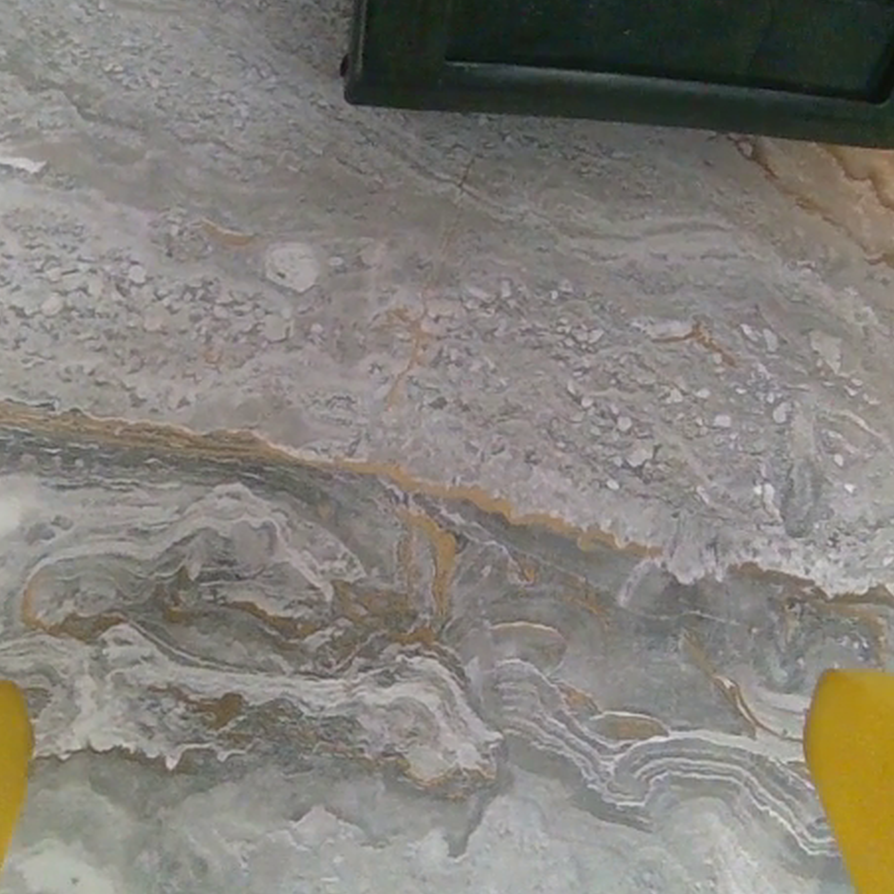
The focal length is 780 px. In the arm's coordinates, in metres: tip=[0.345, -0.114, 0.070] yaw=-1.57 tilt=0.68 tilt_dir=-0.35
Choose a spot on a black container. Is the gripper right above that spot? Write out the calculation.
Black container: pixel (851, 46)
Going straight down, the gripper lands at: (336, 668)
Offset right in the picture ≈ 0.088 m
Offset up in the picture ≈ 0.113 m
Picture right, in the arm's axes = (cos(yaw), sin(yaw)) = (cos(-1.57), sin(-1.57)) = (0.001, -1.000)
Picture up, in the arm's axes = (-sin(yaw), cos(yaw)) = (1.000, 0.001)
Move = offset right · picture right + offset up · picture up = 0.088 · (0.001, -1.000) + 0.113 · (1.000, 0.001) = (0.113, -0.088) m
Target = tip + move = (0.345, -0.114) + (0.113, -0.088) = (0.458, -0.202) m
Length of the move = √(0.113² + (-0.088)²) = 0.143 m
Lined up (within 0.02 m)? 0.143 ≥ 0.02, so no
